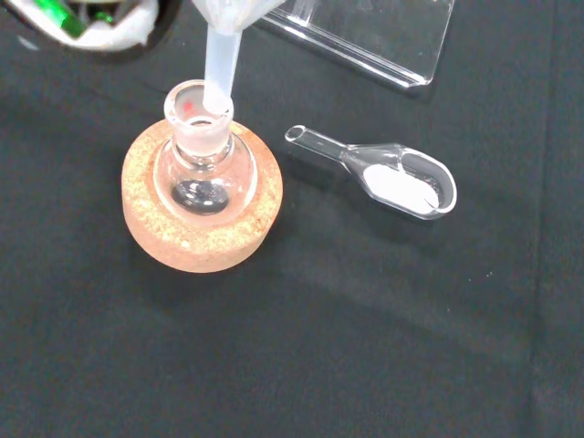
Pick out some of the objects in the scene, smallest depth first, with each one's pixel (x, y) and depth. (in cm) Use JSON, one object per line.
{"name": "glass round-bottom flask", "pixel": [205, 174], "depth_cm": 25.5}
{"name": "glass weighing funnel", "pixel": [407, 180], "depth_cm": 32.6}
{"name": "white powder", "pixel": [399, 188], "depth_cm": 32.7}
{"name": "clear plastic tray", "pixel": [399, 43], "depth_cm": 38.8}

